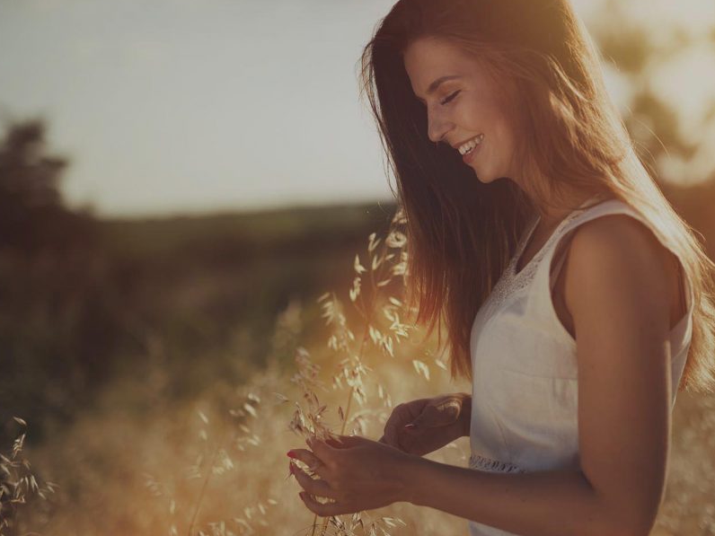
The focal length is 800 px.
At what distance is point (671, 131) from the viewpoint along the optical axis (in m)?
16.1

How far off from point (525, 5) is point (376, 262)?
79 cm

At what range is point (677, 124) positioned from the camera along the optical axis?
1608 cm

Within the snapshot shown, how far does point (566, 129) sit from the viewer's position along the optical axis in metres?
1.65

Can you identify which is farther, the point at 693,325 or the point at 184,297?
the point at 184,297

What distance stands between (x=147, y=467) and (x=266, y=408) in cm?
103

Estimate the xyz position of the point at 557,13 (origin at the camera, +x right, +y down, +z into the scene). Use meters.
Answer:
(0.45, -0.58, 1.80)

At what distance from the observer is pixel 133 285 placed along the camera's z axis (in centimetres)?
1578

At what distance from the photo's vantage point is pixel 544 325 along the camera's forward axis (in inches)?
59.7

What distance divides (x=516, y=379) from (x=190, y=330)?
8.42 meters

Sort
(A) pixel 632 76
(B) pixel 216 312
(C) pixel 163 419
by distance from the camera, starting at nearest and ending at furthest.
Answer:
(C) pixel 163 419 → (B) pixel 216 312 → (A) pixel 632 76

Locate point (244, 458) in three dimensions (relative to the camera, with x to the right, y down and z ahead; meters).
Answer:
(-0.55, 0.93, 3.94)

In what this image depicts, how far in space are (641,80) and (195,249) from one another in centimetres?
1216

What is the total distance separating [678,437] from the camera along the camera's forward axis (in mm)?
4349

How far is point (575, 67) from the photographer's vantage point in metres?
1.77

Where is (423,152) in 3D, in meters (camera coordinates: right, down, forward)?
(0.20, -0.35, 2.40)

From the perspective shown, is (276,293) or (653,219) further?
(276,293)

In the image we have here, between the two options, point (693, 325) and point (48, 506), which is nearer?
point (693, 325)

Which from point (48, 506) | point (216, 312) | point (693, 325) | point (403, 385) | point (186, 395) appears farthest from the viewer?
point (216, 312)

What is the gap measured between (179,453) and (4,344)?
15.7ft

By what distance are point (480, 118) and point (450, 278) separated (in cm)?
60

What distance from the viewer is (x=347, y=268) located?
16633 mm

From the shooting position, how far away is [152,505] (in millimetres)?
3683
